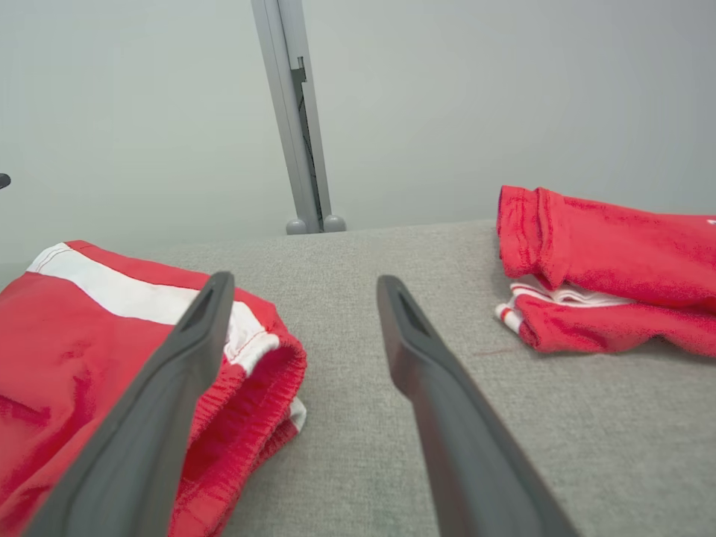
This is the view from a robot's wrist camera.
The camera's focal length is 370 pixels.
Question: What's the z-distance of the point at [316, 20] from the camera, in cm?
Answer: Around 49.3 cm

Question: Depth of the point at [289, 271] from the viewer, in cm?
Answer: Around 30.1 cm

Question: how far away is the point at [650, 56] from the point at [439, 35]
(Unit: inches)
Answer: Around 11.1 in

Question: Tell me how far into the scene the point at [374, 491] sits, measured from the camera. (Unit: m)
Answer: Around 0.153 m

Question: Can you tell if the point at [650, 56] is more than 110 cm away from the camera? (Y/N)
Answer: N

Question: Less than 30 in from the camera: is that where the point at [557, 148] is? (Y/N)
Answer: Y

